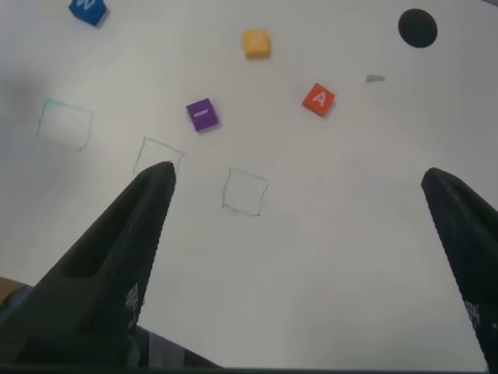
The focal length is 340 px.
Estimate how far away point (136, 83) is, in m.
0.41
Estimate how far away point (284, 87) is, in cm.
43.9
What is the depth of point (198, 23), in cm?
43.3
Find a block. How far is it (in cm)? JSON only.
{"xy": [317, 103], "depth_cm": 42.6}
